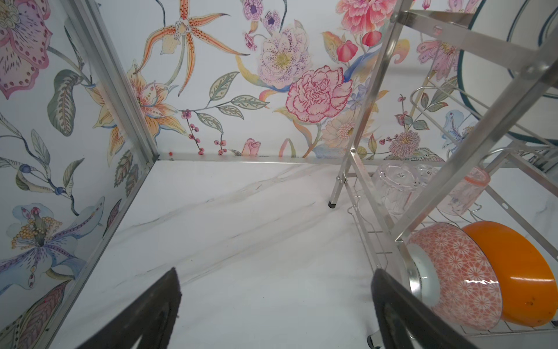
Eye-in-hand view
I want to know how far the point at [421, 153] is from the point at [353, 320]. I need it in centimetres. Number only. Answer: 52.8
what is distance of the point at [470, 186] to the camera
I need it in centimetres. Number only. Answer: 35.0
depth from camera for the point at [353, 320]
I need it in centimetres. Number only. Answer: 29.8
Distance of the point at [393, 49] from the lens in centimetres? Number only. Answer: 24.2
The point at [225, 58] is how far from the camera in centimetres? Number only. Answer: 41.7
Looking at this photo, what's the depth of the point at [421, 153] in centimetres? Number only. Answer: 61.1
